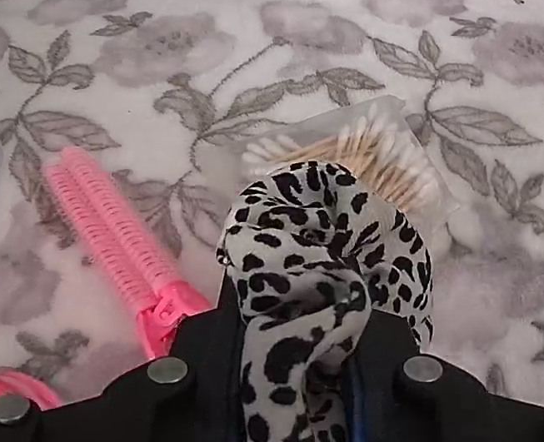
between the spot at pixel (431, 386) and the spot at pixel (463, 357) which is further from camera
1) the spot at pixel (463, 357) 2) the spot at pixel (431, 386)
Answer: 1
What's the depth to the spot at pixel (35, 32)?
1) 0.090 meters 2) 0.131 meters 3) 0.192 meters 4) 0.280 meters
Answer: 4
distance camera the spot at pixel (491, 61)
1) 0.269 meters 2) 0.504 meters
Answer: 1
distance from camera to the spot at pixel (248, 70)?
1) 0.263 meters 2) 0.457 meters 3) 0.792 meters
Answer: 1
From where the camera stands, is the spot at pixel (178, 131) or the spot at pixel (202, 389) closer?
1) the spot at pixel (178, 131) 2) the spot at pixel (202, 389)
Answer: 2
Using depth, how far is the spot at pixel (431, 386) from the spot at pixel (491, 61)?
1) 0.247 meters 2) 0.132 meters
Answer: 1
